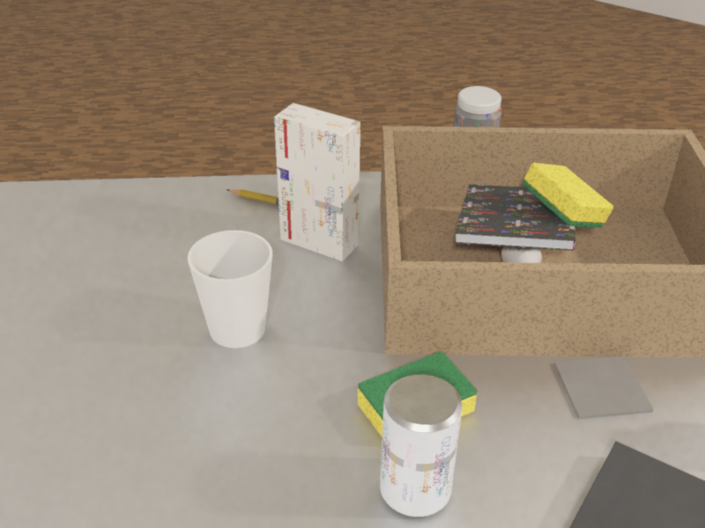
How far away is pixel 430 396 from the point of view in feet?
2.347

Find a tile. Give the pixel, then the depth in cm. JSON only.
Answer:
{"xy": [603, 387], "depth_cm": 88.8}

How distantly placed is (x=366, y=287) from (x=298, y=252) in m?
0.111

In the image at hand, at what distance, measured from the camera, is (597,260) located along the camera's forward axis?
1.064 meters

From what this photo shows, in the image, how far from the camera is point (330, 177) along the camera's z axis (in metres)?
0.994

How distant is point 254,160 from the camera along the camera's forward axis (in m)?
2.933

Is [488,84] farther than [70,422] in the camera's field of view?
Yes

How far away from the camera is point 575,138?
1.089 metres

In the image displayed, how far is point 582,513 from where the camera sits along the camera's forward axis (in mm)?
738

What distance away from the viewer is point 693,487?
2.499ft

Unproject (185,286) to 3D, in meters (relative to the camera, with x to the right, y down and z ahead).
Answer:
(-0.202, 0.027, 1.020)

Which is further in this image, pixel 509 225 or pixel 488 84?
pixel 488 84

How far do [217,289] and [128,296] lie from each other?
185 millimetres

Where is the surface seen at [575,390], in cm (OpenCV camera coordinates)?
(23.3, 13.3, 88.4)

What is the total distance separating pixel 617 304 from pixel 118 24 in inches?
137.10

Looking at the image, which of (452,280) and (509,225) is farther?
(509,225)

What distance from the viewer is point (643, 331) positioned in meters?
0.907

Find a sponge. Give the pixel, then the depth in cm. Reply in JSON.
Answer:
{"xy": [567, 195], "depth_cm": 95.5}

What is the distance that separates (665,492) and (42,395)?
0.618 metres
